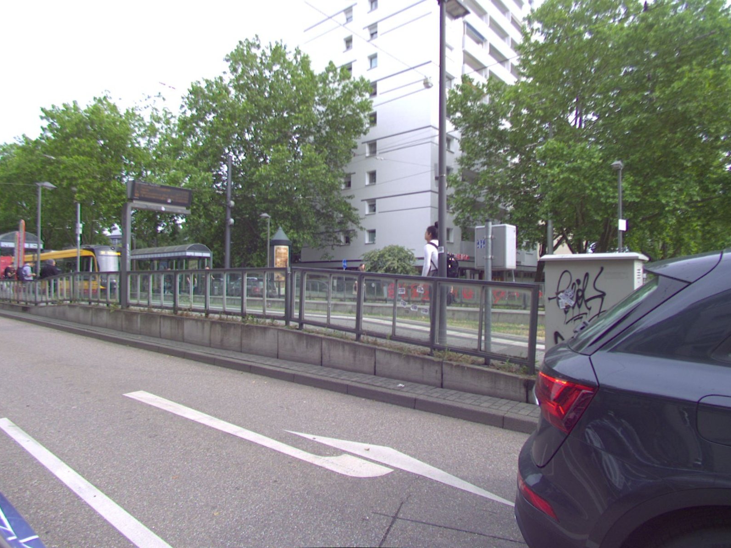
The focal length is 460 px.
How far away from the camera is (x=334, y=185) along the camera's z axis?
123ft

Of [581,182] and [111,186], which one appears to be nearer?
[581,182]

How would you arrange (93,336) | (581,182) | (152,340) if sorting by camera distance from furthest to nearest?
(581,182) → (93,336) → (152,340)

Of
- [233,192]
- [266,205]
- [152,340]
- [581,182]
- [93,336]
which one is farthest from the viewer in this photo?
[233,192]

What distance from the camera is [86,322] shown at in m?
12.5

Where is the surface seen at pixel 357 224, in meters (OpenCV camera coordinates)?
(-0.73, -4.32, 41.11)

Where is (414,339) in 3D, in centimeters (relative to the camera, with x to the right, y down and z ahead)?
(61, 80, 576)

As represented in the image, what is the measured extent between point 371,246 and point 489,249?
3840 cm

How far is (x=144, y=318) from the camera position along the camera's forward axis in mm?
10201

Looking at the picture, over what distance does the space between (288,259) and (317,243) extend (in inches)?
267

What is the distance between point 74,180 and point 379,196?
27.4m

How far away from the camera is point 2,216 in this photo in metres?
55.2

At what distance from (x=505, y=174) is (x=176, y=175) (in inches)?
973

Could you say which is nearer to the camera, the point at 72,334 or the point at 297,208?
the point at 72,334

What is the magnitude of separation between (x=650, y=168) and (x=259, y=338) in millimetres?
27300

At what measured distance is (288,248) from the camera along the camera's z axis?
33.0 m

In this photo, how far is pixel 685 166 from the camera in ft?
97.7

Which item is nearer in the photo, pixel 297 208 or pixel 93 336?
pixel 93 336

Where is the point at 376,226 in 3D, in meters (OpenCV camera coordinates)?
(1.05, -4.38, 43.14)

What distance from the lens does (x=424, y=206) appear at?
1568 inches

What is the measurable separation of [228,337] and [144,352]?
2.11 m

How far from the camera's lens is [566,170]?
976 inches

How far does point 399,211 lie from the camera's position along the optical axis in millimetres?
41520
